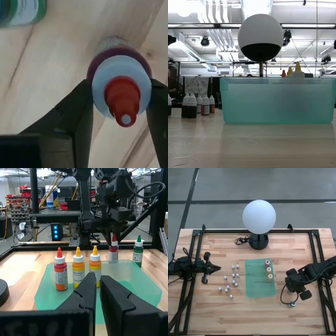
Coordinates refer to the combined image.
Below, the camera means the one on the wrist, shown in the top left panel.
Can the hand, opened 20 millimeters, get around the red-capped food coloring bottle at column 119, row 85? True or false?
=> False.
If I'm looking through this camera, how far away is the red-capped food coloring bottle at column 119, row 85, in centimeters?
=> About 8.9 centimeters.
